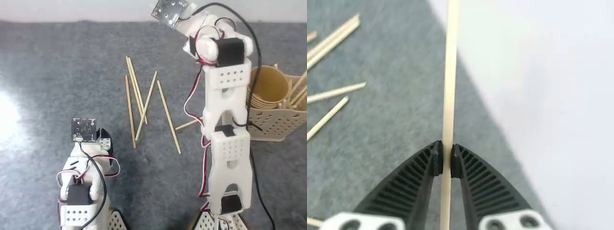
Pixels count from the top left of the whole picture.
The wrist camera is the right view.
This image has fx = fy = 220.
Q1. Is the wooden chopstick at x=449, y=72 farther from the camera than pixel x=532, y=91, or is it the other way around?
A1. pixel x=532, y=91

Q2. What is the distance between the camera and pixel x=521, y=136 in meters?
A2. 0.427 m

Q3. Is the camera closer to pixel x=427, y=49 than to pixel x=369, y=221?
A3. no

Q4. How far into the scene is pixel x=478, y=91, counting from the camera in meters?
A4. 0.422 m

